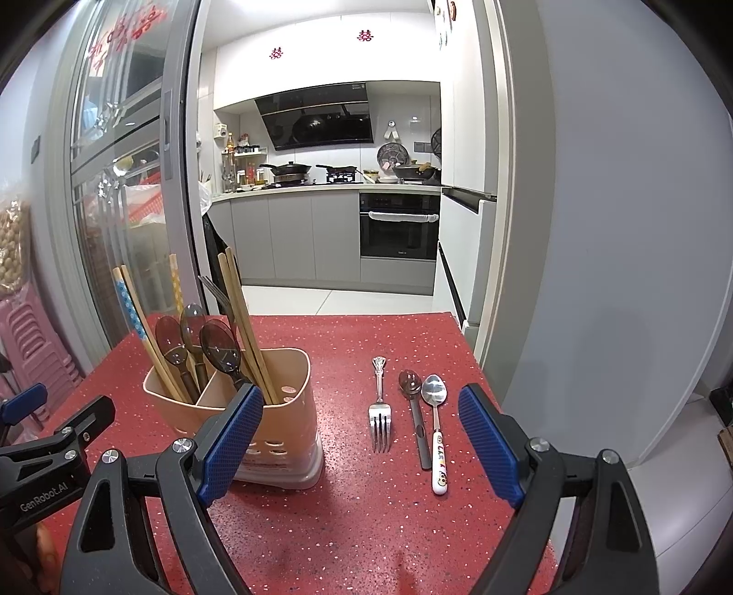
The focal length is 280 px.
Question: what is distance of the white handle at pixel [438, 430] to the camera
[mm]
Answer: 299

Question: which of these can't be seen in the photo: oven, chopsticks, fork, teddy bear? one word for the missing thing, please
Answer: bear

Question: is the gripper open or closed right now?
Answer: it's open

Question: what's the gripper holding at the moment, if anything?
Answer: nothing

Question: If I'm looking through this camera, how far away is the brown spoon at pixel [415, 412]? [mm]
Answer: 332

Question: depth from camera for the beige two-compartment utensil holder at pixel [284, 412]
[mm]
Answer: 192

Question: The metal fork at pixel [379, 412]: less than 530 mm from camera?
Answer: Yes.

